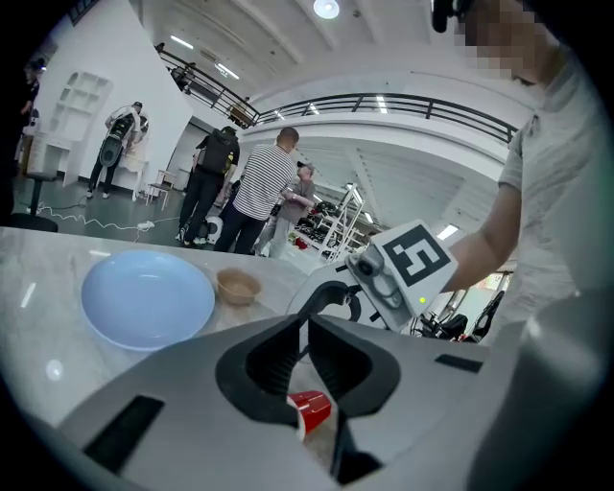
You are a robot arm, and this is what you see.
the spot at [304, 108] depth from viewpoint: 114.0 inches
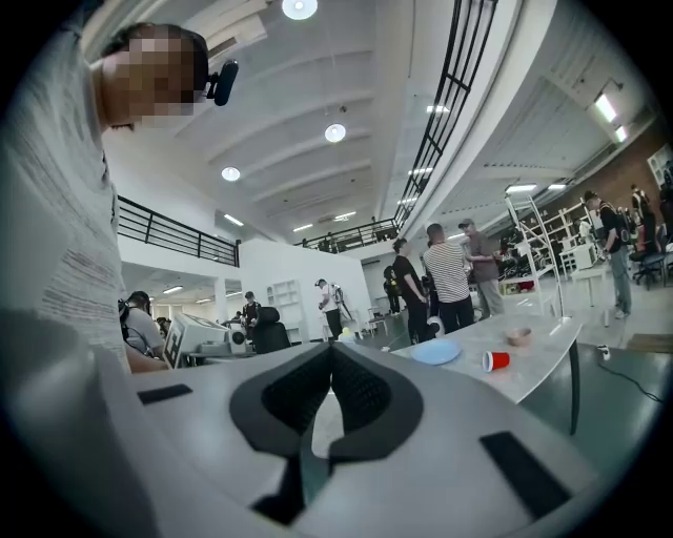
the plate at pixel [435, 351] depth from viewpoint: 26.5 inches
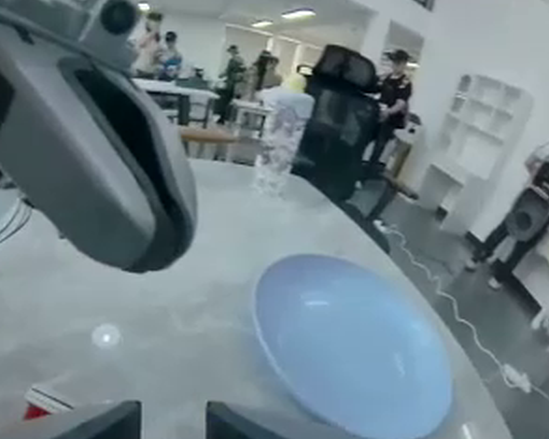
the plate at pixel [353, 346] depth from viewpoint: 12.7 inches
